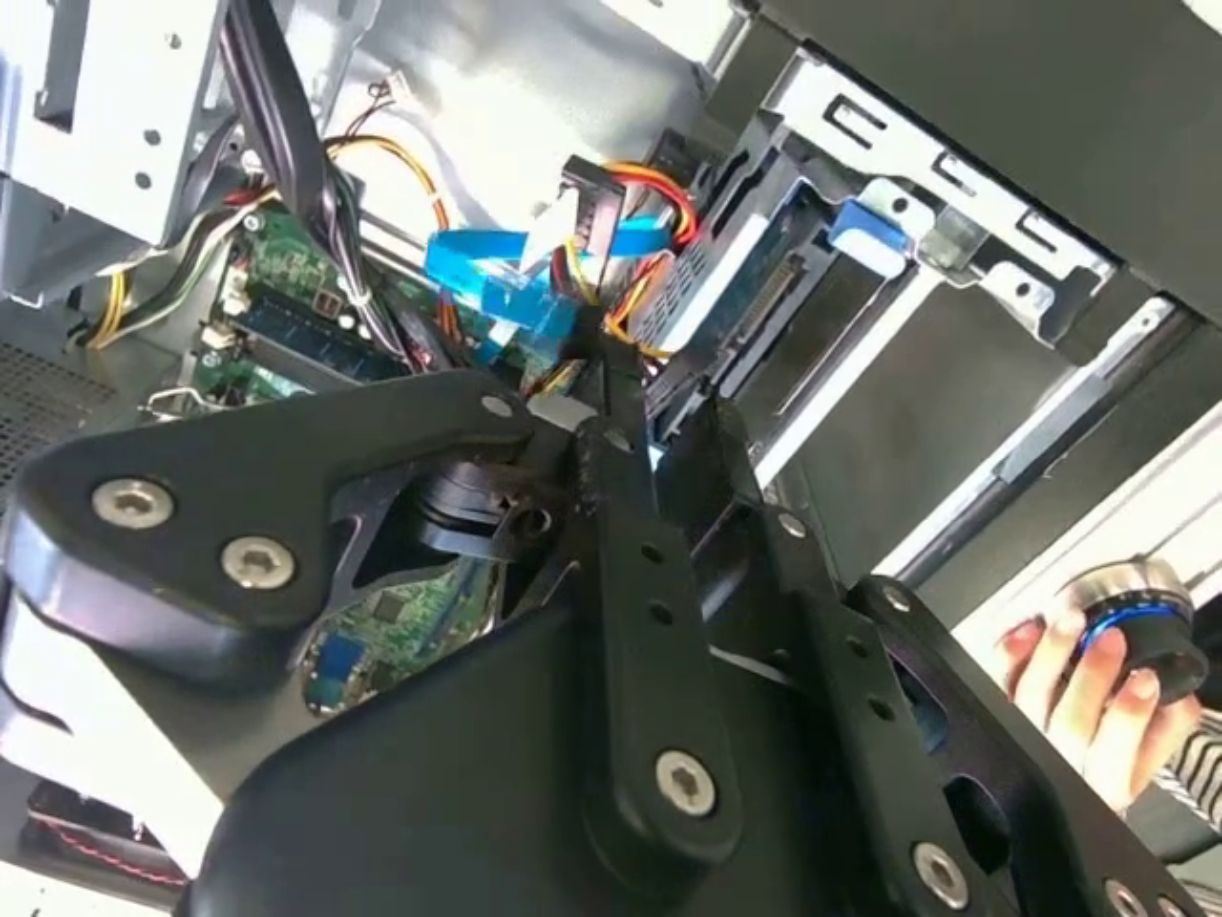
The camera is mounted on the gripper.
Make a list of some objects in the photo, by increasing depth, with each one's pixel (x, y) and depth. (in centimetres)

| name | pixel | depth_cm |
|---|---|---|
| black cable bundle | [266, 86] | 17.8 |
| green circuit board | [212, 377] | 34.7 |
| green circuit board | [409, 627] | 43.3 |

